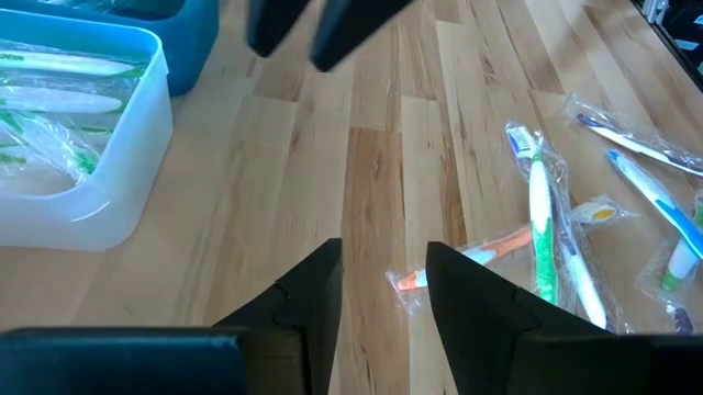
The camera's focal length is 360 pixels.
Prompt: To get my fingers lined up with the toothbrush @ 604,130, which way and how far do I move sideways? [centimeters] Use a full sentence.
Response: Relative to the jaws, the side-to-side position of the toothbrush @ 604,130 is 23.2 centimeters right.

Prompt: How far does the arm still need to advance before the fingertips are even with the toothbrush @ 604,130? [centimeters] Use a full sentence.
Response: The axial distance from the jaws to the toothbrush @ 604,130 is 24.9 centimeters.

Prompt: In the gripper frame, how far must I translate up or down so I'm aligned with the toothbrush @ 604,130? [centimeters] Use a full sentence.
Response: According to the wrist camera, the toothbrush @ 604,130 sits relative to the claw's center line at 0.4 centimeters up.

